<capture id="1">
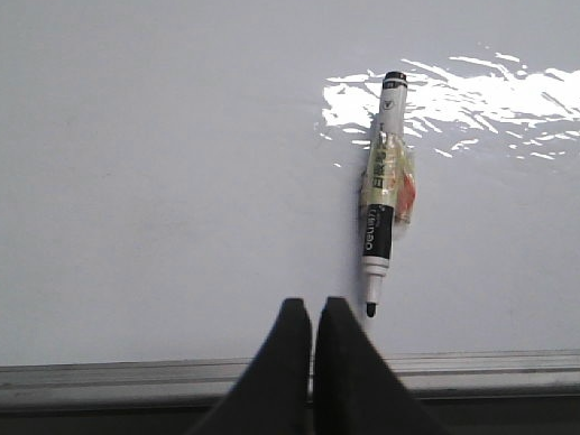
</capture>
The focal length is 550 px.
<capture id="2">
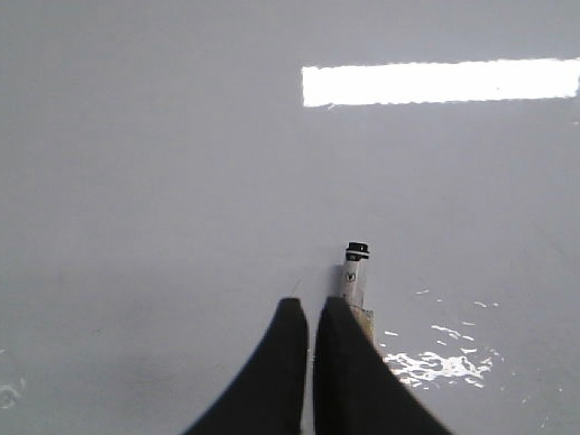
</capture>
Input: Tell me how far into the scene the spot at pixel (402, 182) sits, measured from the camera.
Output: 0.391 m.
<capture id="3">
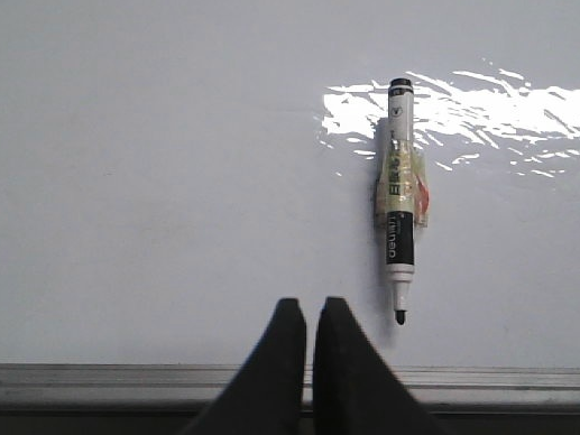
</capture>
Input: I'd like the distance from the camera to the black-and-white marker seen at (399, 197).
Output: 0.293 m.
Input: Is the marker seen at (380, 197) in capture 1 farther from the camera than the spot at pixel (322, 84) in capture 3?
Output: No.
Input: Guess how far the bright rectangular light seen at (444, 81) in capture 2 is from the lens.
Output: 0.403 m.
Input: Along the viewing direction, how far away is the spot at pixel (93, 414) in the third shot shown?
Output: 0.279 m.
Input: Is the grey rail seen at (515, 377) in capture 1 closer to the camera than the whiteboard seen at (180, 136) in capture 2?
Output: Yes.
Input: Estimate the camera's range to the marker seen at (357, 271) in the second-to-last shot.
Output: 0.351 m.
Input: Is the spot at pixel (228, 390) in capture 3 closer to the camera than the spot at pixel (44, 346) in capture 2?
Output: Yes.
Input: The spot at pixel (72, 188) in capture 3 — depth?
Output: 0.316 m.
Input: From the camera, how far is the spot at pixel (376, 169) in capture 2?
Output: 0.391 m.
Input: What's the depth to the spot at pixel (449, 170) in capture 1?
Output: 0.326 m.
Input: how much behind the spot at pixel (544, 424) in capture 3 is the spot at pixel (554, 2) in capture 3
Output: 0.069 m.
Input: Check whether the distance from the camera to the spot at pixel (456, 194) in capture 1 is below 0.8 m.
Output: Yes.
